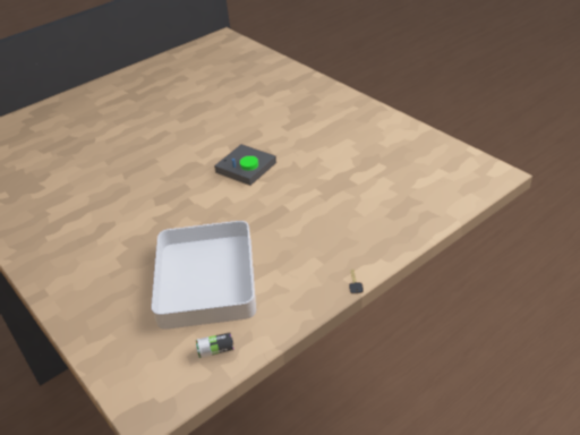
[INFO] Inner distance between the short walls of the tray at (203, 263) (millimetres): 184 mm
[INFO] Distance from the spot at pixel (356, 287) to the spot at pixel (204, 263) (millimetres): 252 mm
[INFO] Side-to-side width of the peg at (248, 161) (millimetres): 34 mm
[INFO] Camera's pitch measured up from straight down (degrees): 50°
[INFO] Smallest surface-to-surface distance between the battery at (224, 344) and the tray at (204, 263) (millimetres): 36 mm
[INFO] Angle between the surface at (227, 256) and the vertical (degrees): 90°
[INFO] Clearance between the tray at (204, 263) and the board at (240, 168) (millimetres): 139 mm
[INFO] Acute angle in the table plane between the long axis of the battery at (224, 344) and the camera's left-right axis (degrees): 13°
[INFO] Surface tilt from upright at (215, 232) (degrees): 1°
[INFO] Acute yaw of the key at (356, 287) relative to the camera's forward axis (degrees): 1°
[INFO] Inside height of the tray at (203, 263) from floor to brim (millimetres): 33 mm
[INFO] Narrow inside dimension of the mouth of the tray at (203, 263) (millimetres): 147 mm
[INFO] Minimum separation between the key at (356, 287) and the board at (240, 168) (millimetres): 291 mm
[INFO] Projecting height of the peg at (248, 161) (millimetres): 10 mm
